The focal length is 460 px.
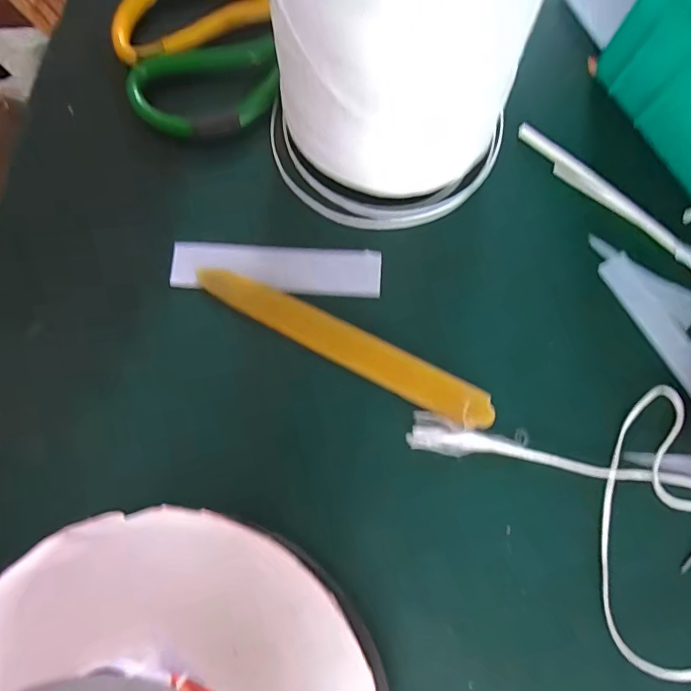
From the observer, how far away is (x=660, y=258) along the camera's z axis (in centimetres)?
24.3

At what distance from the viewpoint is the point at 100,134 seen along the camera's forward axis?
26.1 centimetres

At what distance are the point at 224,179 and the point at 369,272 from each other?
0.10 meters

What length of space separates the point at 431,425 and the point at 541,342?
0.08 metres

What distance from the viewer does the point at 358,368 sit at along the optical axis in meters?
0.23

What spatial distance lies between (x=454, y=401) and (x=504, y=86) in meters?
0.15

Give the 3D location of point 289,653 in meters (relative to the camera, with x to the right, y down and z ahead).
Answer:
(-0.024, 0.133, 0.198)

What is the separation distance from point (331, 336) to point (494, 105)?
134 millimetres

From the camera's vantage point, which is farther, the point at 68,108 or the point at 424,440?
the point at 68,108

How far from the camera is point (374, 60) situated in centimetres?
16.8

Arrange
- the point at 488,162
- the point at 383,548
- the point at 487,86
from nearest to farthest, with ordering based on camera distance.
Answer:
1. the point at 487,86
2. the point at 383,548
3. the point at 488,162

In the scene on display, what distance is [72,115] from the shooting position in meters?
0.26

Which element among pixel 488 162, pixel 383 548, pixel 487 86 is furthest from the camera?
pixel 488 162

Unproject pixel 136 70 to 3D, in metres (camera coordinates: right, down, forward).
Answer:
(-0.118, -0.155, 0.258)

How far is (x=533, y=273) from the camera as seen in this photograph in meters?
0.25

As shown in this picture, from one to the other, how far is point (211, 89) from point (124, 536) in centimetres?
24.2

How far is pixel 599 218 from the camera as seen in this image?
248mm

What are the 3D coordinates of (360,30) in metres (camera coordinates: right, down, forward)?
(0.005, -0.106, 0.154)

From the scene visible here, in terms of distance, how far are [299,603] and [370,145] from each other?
0.21 m

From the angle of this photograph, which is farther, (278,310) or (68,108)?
(68,108)

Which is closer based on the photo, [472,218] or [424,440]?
[424,440]

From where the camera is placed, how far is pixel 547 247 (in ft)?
0.82

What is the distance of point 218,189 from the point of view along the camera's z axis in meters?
0.25
